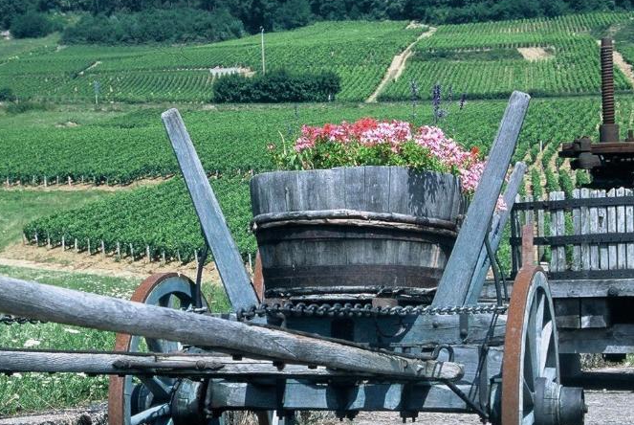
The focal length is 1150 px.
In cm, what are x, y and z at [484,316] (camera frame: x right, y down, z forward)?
(71, 44, 485)

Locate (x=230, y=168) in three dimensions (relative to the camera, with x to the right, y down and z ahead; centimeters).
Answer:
(-442, -223, 5924)

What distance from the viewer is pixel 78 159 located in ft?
217

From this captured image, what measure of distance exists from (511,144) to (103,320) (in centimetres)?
297

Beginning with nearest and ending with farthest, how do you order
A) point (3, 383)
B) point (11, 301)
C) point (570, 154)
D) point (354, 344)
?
point (11, 301) < point (354, 344) < point (3, 383) < point (570, 154)

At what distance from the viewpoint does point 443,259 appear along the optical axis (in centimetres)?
511

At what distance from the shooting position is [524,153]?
57.9 m

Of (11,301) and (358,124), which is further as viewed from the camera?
(358,124)

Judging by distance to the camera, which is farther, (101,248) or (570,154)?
(101,248)

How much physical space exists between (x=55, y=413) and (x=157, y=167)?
191 feet

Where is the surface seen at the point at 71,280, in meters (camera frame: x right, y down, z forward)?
(-6.47, 1.80, 30.30)

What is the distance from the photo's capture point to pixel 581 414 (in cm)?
455

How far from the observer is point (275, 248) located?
16.5ft

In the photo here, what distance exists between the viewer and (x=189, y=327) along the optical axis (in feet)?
9.66

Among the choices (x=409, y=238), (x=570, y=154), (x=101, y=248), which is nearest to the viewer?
(x=409, y=238)

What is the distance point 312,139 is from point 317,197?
1.38 feet

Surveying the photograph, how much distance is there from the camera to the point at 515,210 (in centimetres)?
1074

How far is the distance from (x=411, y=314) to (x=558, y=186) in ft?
143

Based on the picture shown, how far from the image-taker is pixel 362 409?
14.8 ft

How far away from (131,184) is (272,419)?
56079 mm

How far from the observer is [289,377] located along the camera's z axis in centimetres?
441

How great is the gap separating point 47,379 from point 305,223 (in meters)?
2.22
